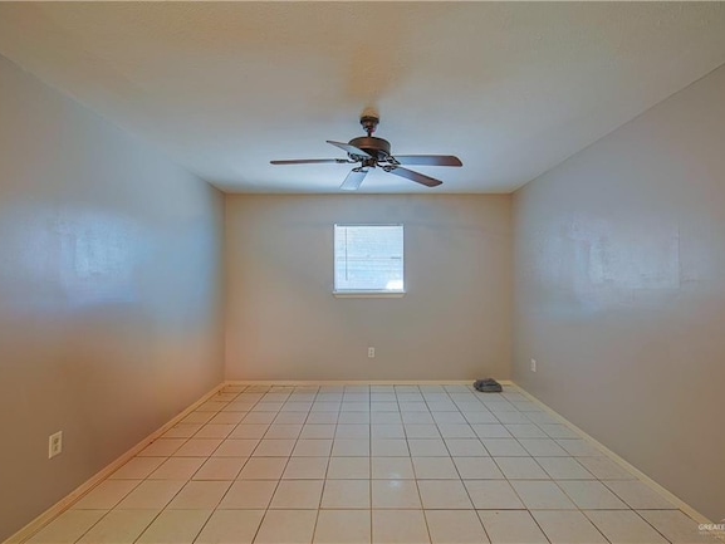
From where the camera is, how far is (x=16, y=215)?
1.75 meters

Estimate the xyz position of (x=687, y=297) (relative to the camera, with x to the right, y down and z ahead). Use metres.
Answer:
(1.71, 0.13, 1.88)

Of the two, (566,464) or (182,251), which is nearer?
(566,464)

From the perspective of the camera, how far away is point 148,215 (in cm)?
282

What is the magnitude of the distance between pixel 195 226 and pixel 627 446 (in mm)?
3918

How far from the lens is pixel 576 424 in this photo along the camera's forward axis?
2894 mm

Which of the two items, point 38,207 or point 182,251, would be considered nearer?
point 38,207

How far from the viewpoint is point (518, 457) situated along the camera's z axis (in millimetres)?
2513

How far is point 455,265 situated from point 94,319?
346 centimetres

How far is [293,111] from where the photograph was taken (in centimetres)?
218

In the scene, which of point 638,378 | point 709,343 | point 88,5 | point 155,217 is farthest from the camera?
point 155,217

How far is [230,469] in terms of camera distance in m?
2.41

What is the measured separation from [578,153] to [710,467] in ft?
7.18

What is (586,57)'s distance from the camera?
5.33 ft

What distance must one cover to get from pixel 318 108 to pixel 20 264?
170 cm

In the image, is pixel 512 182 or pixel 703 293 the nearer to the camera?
pixel 703 293

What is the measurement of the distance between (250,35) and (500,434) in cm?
309

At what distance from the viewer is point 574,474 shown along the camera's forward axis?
2.29 m

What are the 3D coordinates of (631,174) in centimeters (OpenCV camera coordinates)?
(171, -62, 229)

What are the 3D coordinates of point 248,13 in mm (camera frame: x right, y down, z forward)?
(-427, -970, 1374)

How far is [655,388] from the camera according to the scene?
2.11 metres

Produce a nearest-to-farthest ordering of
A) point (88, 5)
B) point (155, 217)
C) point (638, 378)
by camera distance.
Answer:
point (88, 5), point (638, 378), point (155, 217)

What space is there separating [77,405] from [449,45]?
2691 millimetres
